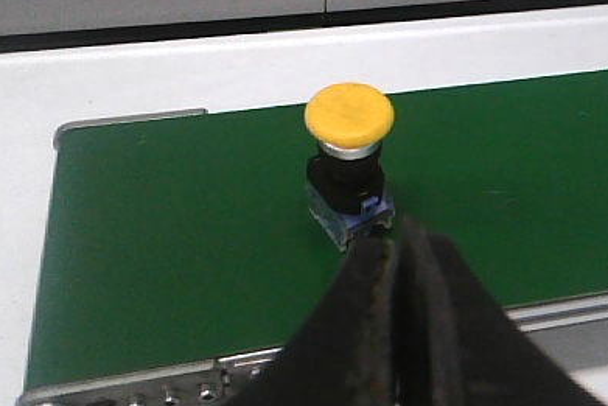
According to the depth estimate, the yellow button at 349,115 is 12.2 inches from the camera.
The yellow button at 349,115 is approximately 1.4 inches in width.
